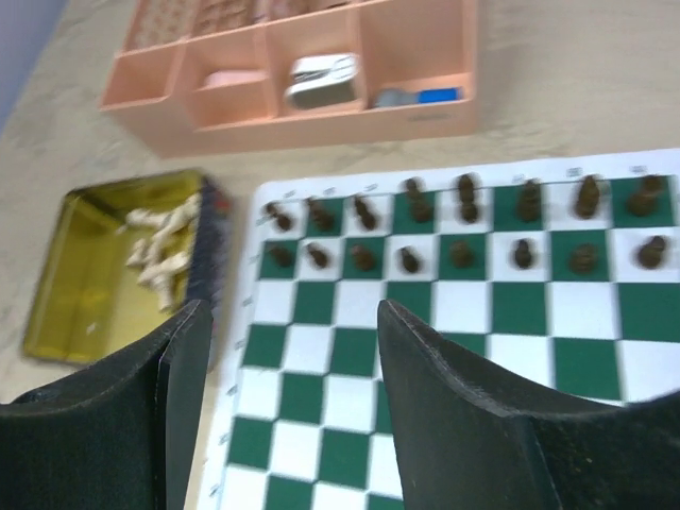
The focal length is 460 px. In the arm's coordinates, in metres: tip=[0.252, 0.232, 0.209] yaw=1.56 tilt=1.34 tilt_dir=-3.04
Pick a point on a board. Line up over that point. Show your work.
Board: pixel (616, 334)
Going straight down, the gripper lands at: (415, 392)
Gap right in the picture ≈ 0.125 m
Gap up in the picture ≈ 0.027 m
Picture right, in the arm's axes = (cos(yaw), sin(yaw)) = (cos(1.56), sin(1.56)) = (0.011, 1.000)
Picture up, in the arm's axes = (-sin(yaw), cos(yaw)) = (-1.000, 0.011)
Move = gap right × picture right + gap up × picture up = 0.125 × (0.011, 1.000) + 0.027 × (-1.000, 0.011) = (-0.026, 0.125) m
Goal = tip + move = (0.252, 0.232) + (-0.026, 0.125) = (0.226, 0.357) m
Distance to move = √((-0.026)² + 0.125²) = 0.128 m
Lined up already (within 0.02 m)? 0.128 ≥ 0.02, so no
